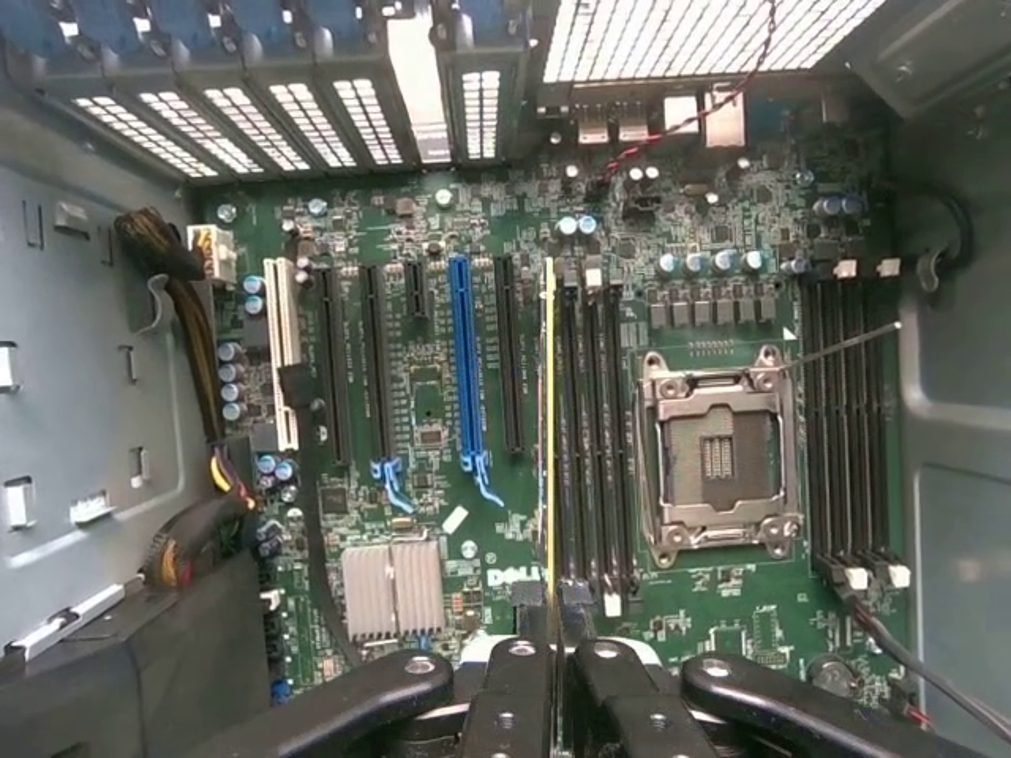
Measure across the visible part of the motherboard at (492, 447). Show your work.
True size ≈ 26.2 cm
Edge pixels: (259, 468), (808, 420)
Size in the image = √((808 − 259)² + (468 − 420)²) = 551 px
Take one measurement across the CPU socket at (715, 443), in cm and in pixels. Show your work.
True size ≈ 8.4 cm
Edge pixels: (711, 370), (721, 545)
Size in the image = √((721 − 711)² + (545 − 370)²) = 175 px
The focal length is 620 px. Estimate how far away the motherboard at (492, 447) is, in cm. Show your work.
Distance = focal length × true size ÷ size in the image = 620 × 26.2 ÷ 551 = 29.5 cm
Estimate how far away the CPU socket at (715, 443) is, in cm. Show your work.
Distance = focal length × true size ÷ size in the image = 620 × 8.4 ÷ 175 = 29.8 cm
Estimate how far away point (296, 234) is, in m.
0.287
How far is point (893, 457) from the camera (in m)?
0.302
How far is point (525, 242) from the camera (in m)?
0.293
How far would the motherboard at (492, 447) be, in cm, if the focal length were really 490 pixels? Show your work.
Distance = focal length × true size ÷ size in the image = 490 × 26.2 ÷ 551 = 23.3 cm
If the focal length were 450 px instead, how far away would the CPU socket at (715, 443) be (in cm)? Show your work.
Distance = focal length × true size ÷ size in the image = 450 × 8.4 ÷ 175 = 21.6 cm
